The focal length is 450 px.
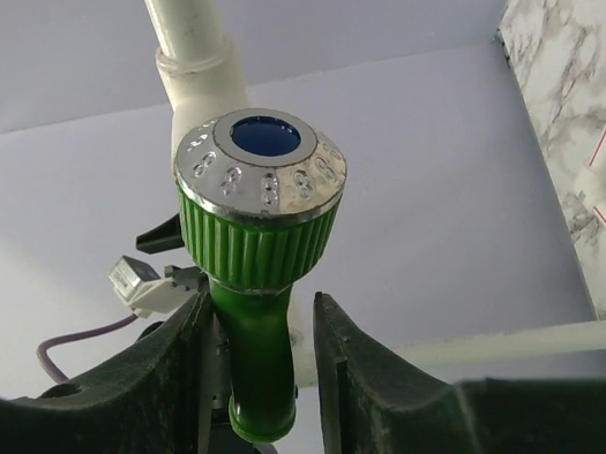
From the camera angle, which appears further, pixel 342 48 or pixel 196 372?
pixel 342 48

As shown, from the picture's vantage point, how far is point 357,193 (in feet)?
2.397

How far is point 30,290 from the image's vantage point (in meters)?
0.704

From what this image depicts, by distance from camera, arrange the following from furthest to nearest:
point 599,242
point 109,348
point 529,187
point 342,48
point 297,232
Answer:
point 342,48 → point 529,187 → point 109,348 → point 599,242 → point 297,232

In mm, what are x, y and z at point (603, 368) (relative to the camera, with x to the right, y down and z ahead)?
(401, 189, 606)

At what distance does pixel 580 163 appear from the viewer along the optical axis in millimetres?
579

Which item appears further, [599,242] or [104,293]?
[104,293]

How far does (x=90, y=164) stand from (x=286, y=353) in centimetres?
76.8

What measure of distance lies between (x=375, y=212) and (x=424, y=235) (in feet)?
0.268

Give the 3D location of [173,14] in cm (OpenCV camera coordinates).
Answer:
(-4.5, -7.4, 15.9)

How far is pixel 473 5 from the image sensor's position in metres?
0.732

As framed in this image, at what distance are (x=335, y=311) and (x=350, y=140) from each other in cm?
66.8

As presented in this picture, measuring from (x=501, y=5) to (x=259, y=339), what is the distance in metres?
0.798

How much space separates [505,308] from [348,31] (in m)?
0.492

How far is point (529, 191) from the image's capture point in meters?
0.707

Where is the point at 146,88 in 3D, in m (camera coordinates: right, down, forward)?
(-0.273, -0.241, 0.783)

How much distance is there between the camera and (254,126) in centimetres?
10.9

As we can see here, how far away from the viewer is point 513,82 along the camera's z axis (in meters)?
0.778

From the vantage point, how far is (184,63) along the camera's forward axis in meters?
0.169

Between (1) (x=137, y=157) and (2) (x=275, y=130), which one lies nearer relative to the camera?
(2) (x=275, y=130)

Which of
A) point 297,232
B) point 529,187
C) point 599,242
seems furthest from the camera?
point 529,187

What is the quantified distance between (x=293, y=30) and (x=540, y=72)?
36.5cm

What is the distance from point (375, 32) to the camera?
2.489 feet
